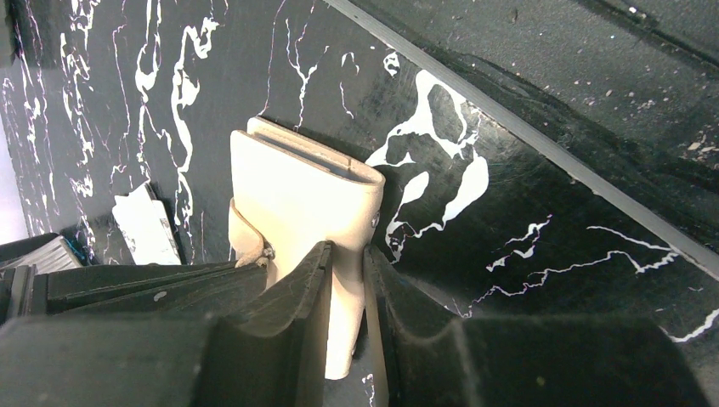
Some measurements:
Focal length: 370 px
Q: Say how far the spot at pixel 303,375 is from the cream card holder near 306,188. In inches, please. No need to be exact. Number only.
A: 3
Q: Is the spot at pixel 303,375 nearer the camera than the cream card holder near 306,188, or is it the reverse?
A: spot at pixel 303,375
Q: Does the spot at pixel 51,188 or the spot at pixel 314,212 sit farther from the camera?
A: spot at pixel 51,188
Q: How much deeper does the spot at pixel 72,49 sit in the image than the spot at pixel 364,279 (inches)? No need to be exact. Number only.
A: 5
